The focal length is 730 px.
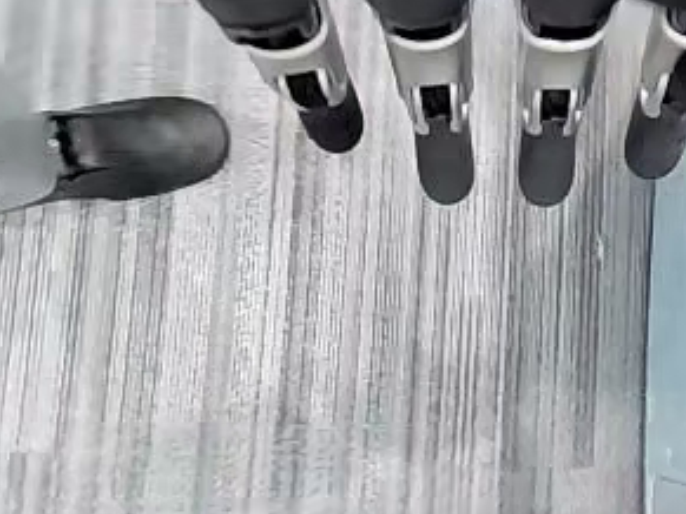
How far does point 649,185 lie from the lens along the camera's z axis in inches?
23.45

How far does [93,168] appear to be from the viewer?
558 millimetres

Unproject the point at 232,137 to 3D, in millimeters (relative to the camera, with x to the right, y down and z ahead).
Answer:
(-78, -88, 583)

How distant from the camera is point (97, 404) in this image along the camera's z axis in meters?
0.578

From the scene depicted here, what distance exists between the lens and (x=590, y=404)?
1.926ft

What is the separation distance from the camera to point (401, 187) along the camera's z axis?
23.07 inches

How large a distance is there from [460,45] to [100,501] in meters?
0.520

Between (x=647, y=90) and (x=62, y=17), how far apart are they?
1.735ft

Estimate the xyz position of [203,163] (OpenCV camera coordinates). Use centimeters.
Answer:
(-9.6, -6.7, 57.2)

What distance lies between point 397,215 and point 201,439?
219 millimetres

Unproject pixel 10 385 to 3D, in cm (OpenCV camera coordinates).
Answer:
(-22.4, 9.1, 58.2)

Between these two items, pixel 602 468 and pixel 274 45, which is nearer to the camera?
pixel 274 45

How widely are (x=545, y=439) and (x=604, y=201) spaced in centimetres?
20.7

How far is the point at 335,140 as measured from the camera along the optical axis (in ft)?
0.597

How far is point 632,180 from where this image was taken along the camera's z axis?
1.956ft

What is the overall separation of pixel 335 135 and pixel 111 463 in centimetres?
46.3

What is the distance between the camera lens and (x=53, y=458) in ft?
1.899

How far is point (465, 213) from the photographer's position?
588 millimetres

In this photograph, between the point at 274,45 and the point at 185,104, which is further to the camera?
the point at 185,104

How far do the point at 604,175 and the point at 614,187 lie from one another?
0.042 feet
